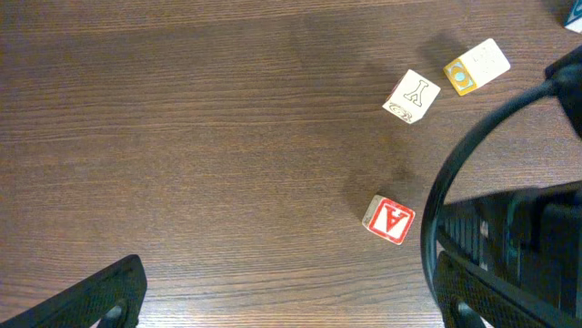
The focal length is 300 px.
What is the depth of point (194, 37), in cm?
28.9
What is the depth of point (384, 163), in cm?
27.2
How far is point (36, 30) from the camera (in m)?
0.301
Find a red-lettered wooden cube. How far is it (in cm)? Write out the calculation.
Pixel: (388, 217)
Edge pixels: (380, 236), (396, 202)
Span in pixels = √((396 - 380)² + (236 - 202)²) = 38 px
Physical span ≈ 3.0 cm
Depth = focal length × physical span / span in pixels = 300 × 3.0 / 38 = 23.7 cm
